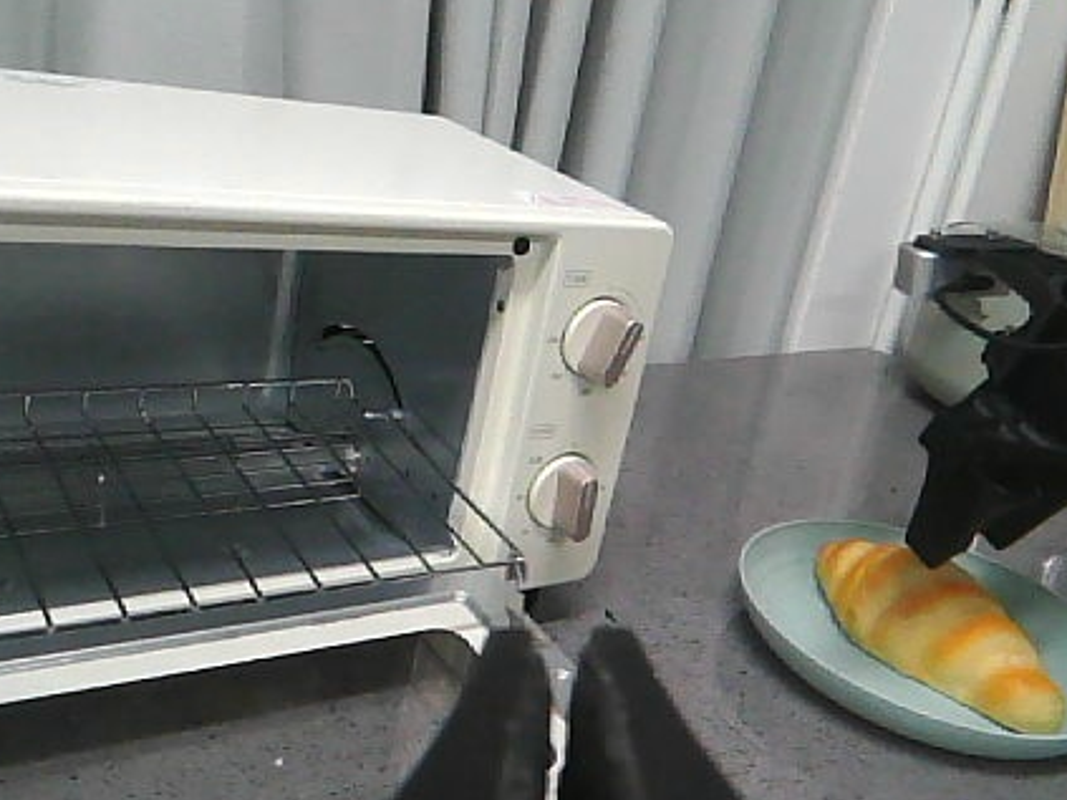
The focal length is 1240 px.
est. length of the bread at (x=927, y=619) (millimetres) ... 131
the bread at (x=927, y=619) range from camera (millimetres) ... 614
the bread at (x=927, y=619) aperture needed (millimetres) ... 61
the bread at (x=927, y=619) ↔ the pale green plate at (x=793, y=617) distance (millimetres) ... 66
